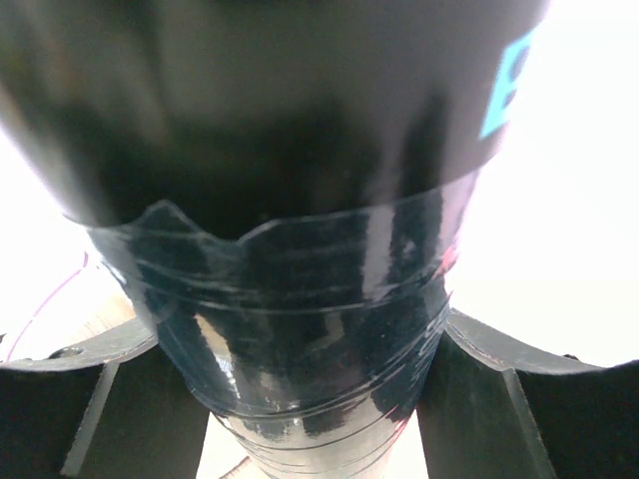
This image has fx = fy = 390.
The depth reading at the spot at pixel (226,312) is 64 mm.
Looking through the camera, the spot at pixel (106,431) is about 64 mm away.
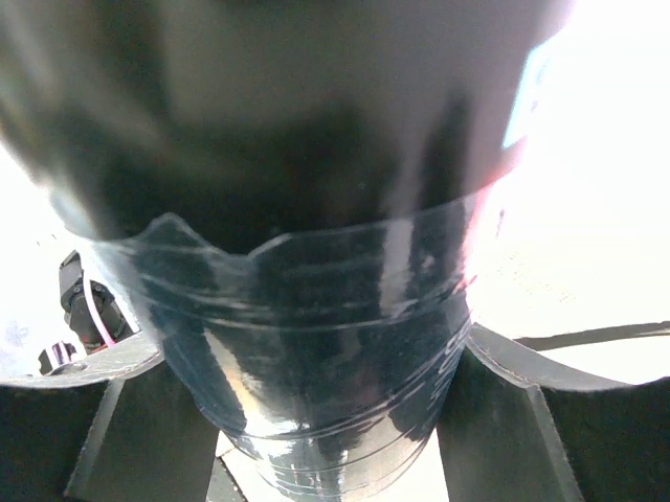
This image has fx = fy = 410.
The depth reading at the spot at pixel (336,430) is 85 mm.
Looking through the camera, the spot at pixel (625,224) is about 714 mm away.
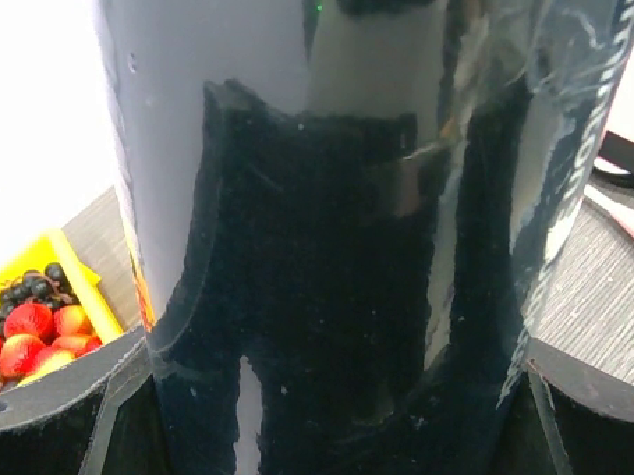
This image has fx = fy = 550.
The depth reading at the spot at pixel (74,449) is 72 mm.
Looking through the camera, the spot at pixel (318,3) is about 49 mm away.
